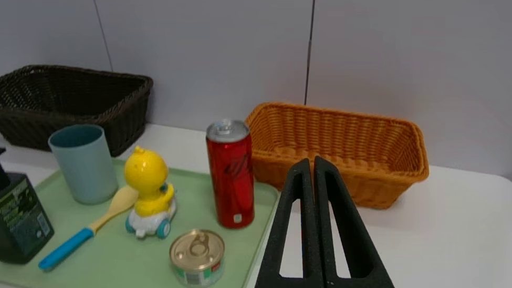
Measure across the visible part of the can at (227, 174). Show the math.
True span: about 5.1 cm
Endpoints: (211, 176), (252, 171)
Apparent span = sqrt((252 - 211)^2 + (176 - 171)^2) = 41 px
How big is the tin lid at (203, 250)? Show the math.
True span: about 6.3 cm
Endpoints: (170, 250), (224, 250)
Apparent span = 224 - 170 = 54 px
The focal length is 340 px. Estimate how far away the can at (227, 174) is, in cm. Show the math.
Depth = focal length * true span / apparent span = 340 * 5.1 / 41 = 42.3 cm
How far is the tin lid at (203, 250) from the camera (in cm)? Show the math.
Depth = focal length * true span / apparent span = 340 * 6.3 / 54 = 39.7 cm
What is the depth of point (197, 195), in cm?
53.2
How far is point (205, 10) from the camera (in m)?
0.569
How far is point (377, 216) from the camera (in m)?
0.528
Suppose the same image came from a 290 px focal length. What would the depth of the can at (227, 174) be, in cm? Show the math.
Depth = focal length * true span / apparent span = 290 * 5.1 / 41 = 36.1 cm
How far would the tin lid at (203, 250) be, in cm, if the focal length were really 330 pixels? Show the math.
Depth = focal length * true span / apparent span = 330 * 6.3 / 54 = 38.5 cm
